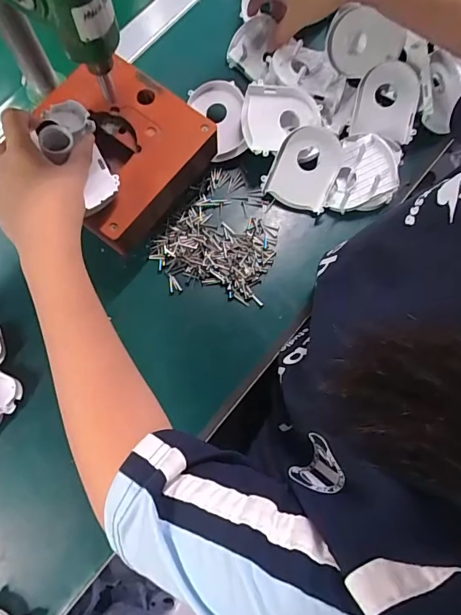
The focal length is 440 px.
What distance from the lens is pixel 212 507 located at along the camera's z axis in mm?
253

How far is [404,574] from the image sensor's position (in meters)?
0.17

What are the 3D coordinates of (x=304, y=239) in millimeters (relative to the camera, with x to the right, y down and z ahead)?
(78, -71, 461)

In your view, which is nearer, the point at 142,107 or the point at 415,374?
the point at 415,374

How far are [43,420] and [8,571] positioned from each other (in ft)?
0.44

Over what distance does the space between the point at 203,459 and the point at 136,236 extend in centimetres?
24.9

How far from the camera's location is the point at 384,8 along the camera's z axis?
410 millimetres

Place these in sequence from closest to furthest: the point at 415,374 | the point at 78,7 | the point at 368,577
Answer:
the point at 368,577, the point at 415,374, the point at 78,7

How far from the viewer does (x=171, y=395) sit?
42.5cm

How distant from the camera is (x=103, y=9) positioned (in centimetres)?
29.0

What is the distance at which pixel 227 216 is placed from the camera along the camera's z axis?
47.1cm

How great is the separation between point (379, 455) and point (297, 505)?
54mm

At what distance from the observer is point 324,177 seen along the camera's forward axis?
0.45 metres

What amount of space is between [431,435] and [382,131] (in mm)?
377

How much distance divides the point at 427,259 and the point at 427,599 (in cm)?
21.0

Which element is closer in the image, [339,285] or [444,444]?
[444,444]

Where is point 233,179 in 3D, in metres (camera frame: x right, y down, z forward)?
(0.004, -0.141, 0.481)

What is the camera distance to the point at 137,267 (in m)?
0.46

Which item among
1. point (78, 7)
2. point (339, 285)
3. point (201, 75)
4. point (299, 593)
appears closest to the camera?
point (299, 593)

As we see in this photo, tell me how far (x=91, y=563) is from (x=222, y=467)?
20.2 centimetres

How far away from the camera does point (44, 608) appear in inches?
15.28

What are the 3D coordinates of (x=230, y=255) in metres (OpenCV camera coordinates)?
(0.000, -0.054, 0.456)

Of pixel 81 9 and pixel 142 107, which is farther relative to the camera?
pixel 142 107
